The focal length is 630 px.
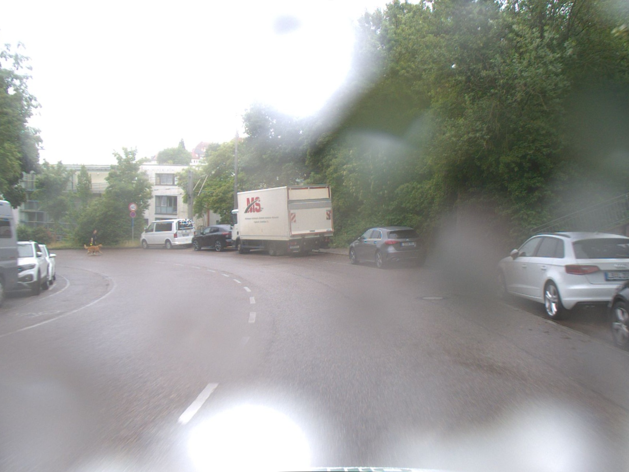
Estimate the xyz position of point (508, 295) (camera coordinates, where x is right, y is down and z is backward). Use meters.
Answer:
(4.08, 1.19, -13.26)

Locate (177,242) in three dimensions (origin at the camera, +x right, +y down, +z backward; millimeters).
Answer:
(-9529, 452, -44282)

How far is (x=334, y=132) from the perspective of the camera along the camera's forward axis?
40757mm

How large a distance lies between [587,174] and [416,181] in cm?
944

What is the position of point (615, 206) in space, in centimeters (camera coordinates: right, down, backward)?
(1014, -94, -2114)

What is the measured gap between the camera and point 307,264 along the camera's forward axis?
85.0 ft

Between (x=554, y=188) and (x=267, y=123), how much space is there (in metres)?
39.8

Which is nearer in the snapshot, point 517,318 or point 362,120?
point 517,318

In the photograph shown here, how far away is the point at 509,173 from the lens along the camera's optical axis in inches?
832

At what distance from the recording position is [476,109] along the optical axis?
67.4ft

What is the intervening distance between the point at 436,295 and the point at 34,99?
1837cm

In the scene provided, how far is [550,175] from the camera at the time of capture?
21.2 metres

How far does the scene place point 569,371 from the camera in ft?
22.2

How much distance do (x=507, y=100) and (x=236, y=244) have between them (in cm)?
2108

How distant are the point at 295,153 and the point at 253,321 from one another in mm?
46612

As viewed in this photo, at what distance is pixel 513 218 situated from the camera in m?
21.7

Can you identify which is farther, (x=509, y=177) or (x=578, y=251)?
(x=509, y=177)

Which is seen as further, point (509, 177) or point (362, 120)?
point (362, 120)

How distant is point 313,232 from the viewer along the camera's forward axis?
31697mm

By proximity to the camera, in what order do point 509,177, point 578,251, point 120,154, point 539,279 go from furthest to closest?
1. point 120,154
2. point 509,177
3. point 539,279
4. point 578,251

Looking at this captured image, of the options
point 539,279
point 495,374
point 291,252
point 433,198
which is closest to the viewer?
point 495,374

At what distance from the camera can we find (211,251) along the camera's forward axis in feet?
132

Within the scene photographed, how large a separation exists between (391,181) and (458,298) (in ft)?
59.5
